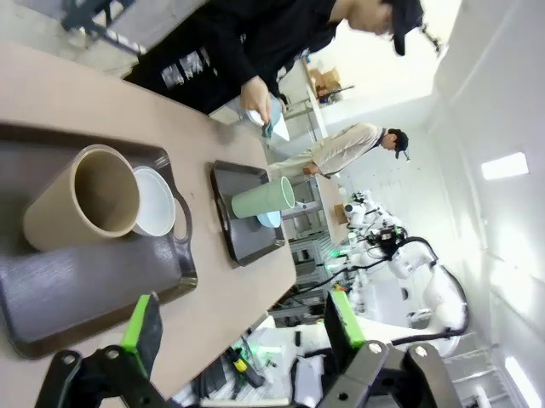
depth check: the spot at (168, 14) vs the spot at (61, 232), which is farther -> the spot at (168, 14)
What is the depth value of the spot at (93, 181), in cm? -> 30.8 cm
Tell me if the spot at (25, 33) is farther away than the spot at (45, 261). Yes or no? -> yes
